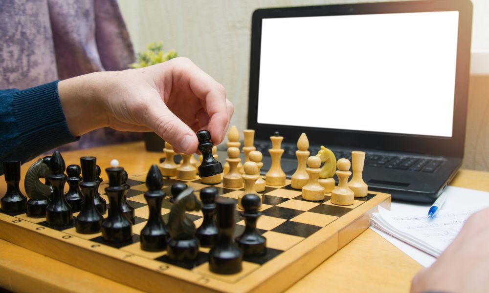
**Question:** What gripper opening do I need for the ribbed knit cuff at <40, 118>? Give it in inches. Round it. Format: JSON
**Answer:** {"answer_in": 3}

**Question:** When you look at this picture and think about how far things are from the camera, which would you say is nearer, the handwritten note or the ribbed knit cuff at <40, 118>? Format: JSON
**Answer:** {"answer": "handwritten note"}

**Question:** which one is more distant the laptop keyboard or the black chess piece at <155, 220>
Format: JSON
**Answer:** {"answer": "laptop keyboard"}

